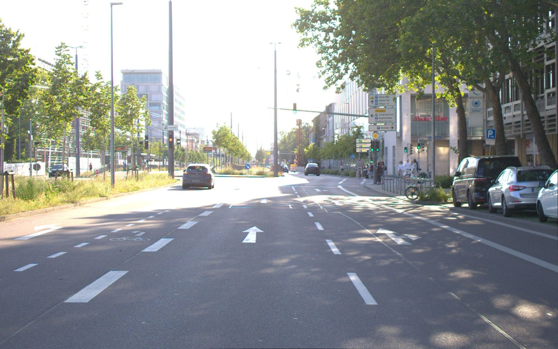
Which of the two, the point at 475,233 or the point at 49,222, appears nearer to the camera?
the point at 475,233

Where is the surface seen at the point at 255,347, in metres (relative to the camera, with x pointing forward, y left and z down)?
(8.17, 0.18, 1.44)

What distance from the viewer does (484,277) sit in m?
13.6

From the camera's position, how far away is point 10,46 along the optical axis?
29629 mm

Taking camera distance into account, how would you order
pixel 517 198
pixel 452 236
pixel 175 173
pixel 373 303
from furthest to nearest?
1. pixel 175 173
2. pixel 517 198
3. pixel 452 236
4. pixel 373 303

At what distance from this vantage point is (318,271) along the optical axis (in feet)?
45.2

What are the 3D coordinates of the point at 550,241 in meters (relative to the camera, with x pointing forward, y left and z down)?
(19.94, -5.47, 1.41)

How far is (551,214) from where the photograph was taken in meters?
25.9

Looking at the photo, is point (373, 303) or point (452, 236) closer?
point (373, 303)

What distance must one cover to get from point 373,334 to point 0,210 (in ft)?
55.4

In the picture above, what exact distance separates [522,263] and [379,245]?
3607 mm

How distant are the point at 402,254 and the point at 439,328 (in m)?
7.42

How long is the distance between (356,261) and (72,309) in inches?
245

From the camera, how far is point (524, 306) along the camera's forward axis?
10.7 meters

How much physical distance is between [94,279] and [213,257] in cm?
336

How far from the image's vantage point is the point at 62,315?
9601 mm

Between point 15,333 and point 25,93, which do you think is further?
point 25,93

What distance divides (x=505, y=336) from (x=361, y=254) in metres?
7.68

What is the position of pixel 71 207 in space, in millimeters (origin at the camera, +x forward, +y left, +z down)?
(30327, 6275, 1092)

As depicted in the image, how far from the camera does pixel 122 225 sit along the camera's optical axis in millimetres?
22625

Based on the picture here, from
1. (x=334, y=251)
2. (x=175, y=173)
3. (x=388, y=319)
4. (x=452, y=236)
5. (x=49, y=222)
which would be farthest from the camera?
(x=175, y=173)

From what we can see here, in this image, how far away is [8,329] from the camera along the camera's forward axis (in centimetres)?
871

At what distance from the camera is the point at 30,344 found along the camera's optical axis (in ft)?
26.6
